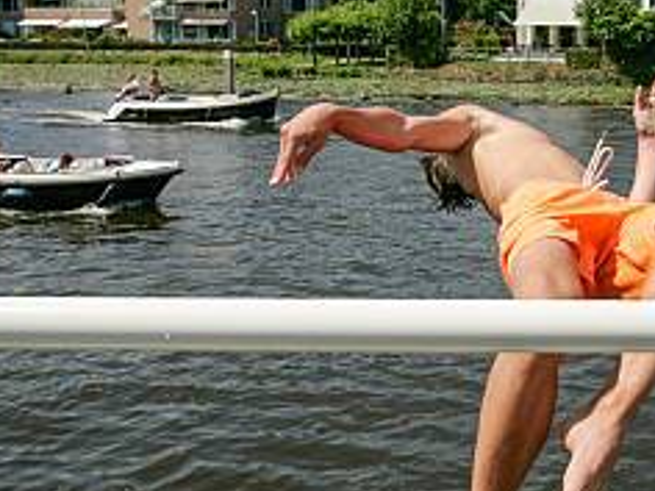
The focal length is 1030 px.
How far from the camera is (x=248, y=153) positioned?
34.3 meters

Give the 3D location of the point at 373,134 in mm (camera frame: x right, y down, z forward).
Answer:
(87, -207, 1925)

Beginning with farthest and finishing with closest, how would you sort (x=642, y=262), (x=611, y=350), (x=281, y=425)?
(x=281, y=425) → (x=642, y=262) → (x=611, y=350)

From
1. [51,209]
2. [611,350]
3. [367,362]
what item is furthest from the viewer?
[51,209]

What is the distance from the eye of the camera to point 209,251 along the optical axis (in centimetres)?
2001

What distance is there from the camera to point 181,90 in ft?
201

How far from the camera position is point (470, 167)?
7.02 ft

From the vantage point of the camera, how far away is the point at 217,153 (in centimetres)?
3456

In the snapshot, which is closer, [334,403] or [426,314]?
[426,314]

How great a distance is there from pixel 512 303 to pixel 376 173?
28.9 m

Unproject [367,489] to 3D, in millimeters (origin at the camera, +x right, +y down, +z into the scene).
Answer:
(325, 1889, 8053)

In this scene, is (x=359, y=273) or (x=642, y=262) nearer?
(x=642, y=262)

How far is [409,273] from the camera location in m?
17.5

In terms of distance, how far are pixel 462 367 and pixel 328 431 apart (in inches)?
92.4

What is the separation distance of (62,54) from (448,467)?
227 ft

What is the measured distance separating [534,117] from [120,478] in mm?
39595

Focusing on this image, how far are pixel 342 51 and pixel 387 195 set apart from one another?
44540 mm

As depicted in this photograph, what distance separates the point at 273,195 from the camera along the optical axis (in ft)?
85.2

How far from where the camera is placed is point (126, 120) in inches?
1684

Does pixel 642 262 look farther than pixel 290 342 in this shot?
Yes

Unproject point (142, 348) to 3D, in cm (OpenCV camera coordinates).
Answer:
(-22, 12, 130)

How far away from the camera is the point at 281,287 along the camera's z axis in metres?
16.9

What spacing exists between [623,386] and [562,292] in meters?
0.20
